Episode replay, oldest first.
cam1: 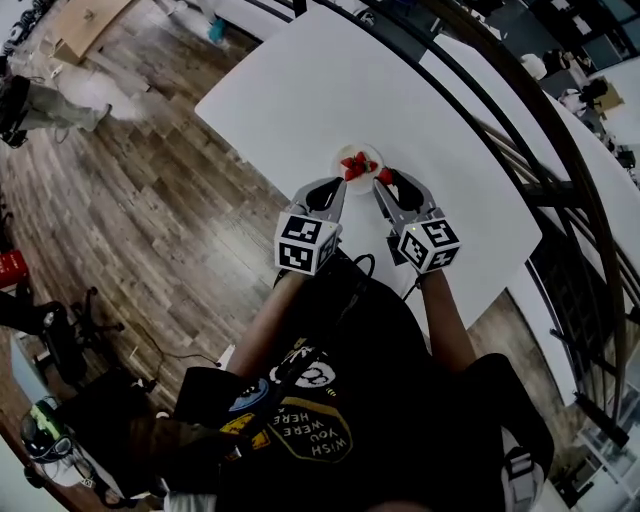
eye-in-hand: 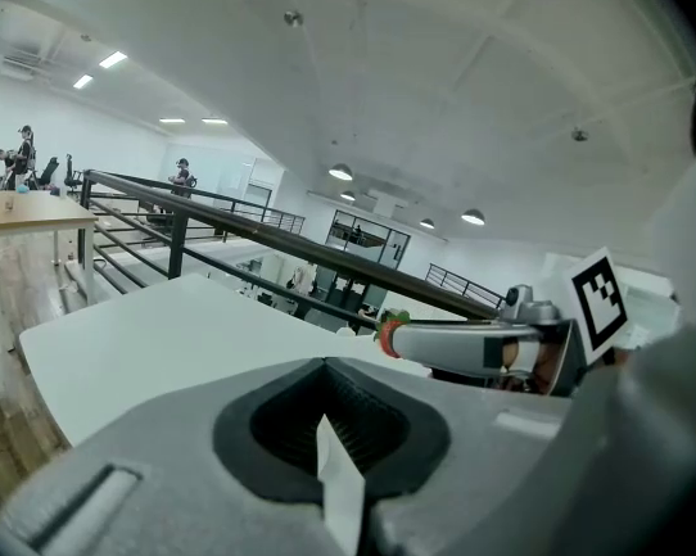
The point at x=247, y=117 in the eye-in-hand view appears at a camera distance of 232 cm.
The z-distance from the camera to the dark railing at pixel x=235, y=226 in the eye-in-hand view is 69 cm.
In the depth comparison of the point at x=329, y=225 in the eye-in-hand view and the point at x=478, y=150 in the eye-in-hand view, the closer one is the point at x=478, y=150 in the eye-in-hand view.
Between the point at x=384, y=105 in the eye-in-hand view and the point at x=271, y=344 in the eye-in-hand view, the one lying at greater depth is the point at x=384, y=105 in the eye-in-hand view.
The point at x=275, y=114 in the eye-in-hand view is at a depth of 283 cm.
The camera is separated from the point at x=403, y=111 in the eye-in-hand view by 278 cm.
